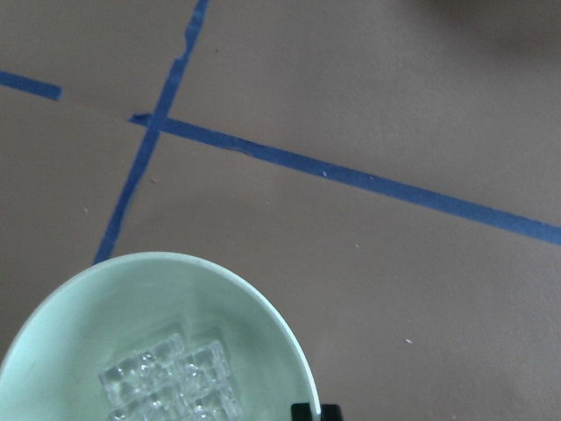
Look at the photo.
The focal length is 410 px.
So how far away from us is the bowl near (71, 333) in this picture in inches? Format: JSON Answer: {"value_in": 7.7}
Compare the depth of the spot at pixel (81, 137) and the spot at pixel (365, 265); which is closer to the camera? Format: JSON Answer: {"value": "spot at pixel (365, 265)"}
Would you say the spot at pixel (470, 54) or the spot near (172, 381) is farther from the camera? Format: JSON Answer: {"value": "spot at pixel (470, 54)"}
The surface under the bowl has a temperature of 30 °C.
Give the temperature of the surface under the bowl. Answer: 30 °C
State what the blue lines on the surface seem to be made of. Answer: The blue lines seem to be made of adhesive tape.
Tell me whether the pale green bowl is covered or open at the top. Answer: Open at the top
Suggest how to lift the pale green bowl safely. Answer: Grip the rim and keep it level
